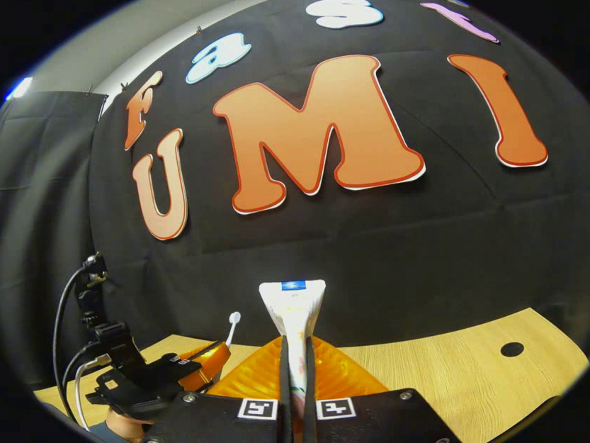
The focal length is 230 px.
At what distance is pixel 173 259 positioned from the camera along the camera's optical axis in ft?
1.681

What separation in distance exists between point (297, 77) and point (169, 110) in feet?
1.206

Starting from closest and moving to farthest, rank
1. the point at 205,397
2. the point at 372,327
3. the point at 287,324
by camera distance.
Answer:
1. the point at 205,397
2. the point at 287,324
3. the point at 372,327

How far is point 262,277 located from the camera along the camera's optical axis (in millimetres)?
415

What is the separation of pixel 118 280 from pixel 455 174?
92.1cm

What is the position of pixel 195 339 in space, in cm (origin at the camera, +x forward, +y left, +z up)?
(53.0, 29.4, -38.4)

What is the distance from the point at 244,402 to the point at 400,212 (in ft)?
1.037

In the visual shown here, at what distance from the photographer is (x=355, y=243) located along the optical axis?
339mm

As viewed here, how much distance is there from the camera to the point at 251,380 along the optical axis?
7.8cm

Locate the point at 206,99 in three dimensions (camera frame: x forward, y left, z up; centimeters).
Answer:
(41.0, 19.6, 31.6)

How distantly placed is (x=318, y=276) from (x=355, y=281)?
65 mm

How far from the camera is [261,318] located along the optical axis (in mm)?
434

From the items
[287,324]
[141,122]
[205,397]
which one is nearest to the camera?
[205,397]

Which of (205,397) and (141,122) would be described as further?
(141,122)

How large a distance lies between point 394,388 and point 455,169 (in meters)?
0.379

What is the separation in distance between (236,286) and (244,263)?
0.220 ft

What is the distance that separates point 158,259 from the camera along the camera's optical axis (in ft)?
1.786

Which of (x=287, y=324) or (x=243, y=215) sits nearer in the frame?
(x=287, y=324)

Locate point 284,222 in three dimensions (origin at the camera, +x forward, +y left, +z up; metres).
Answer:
(0.377, 0.018, -0.001)

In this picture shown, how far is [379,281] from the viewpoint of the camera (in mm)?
336

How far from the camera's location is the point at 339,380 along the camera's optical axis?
0.257 ft

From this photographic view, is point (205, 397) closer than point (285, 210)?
Yes

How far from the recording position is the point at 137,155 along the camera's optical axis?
0.538 meters
